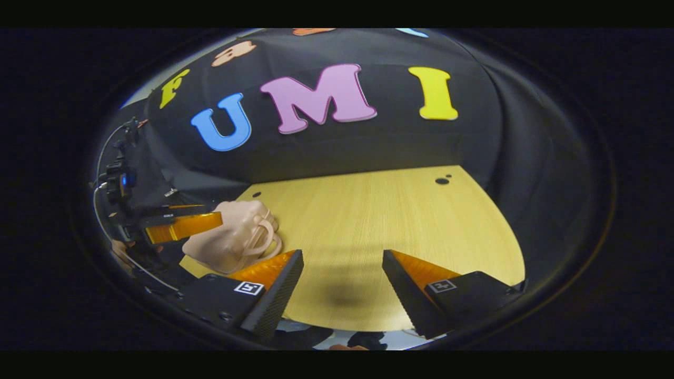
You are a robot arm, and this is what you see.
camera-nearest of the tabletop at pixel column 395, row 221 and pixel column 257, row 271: pixel column 257, row 271
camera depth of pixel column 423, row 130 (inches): 19.2
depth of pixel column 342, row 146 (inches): 23.8
